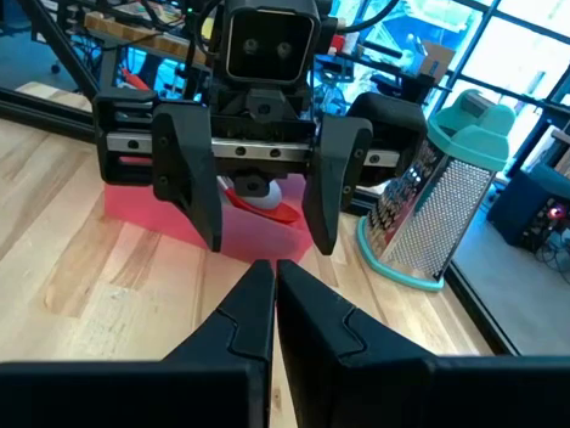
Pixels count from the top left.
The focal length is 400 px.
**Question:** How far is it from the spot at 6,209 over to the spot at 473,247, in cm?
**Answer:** 311.7 cm

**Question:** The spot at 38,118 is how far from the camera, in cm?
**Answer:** 54.8 cm

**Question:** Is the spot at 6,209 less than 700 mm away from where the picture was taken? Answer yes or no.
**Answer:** yes

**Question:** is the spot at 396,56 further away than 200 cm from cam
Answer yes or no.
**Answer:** yes

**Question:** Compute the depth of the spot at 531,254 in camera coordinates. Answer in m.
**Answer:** 3.305 m

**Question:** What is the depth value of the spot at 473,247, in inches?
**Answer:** 118.9 in

